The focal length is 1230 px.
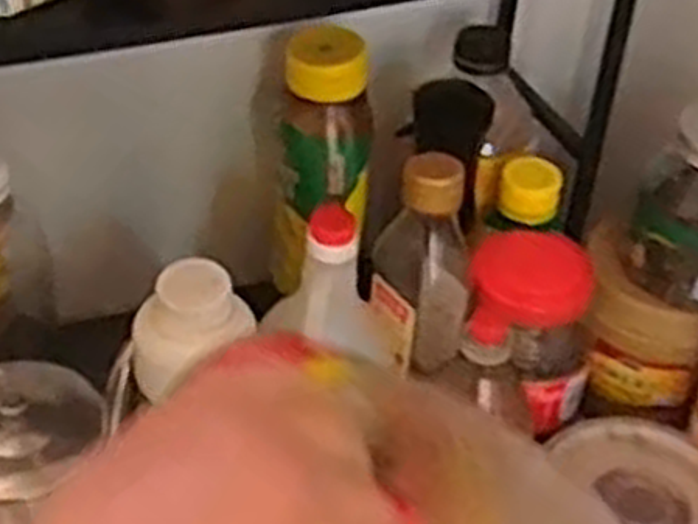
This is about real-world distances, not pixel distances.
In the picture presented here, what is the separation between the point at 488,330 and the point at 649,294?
0.535ft

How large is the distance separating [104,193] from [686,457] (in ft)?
1.465

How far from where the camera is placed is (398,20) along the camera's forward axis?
901 millimetres

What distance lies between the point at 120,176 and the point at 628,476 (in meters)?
0.414

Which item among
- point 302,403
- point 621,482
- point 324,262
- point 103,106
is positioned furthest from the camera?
point 103,106

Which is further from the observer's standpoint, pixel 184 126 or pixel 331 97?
pixel 184 126

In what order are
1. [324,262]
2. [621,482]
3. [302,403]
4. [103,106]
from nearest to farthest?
[302,403] < [324,262] < [621,482] < [103,106]

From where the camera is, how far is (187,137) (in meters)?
0.891

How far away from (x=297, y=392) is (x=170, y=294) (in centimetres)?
35.0

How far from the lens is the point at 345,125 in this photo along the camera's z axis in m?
0.823

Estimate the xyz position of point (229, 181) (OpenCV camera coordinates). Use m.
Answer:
(-0.090, -0.061, 0.912)

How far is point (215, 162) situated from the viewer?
90.3 centimetres

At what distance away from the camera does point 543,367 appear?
80.3cm

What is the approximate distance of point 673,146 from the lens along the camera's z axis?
79.5 cm

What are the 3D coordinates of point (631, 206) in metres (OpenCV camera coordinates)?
(0.196, -0.040, 0.870)

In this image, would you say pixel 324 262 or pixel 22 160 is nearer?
pixel 324 262

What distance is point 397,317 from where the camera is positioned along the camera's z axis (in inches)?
31.34

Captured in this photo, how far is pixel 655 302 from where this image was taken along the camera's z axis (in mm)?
823

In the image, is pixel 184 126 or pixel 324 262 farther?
pixel 184 126

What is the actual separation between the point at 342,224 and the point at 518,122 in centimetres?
23.1

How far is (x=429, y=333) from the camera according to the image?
2.594 ft

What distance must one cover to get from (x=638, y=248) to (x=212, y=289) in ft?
0.985

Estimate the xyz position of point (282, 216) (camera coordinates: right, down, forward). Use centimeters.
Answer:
(-5.1, -3.4, 91.6)
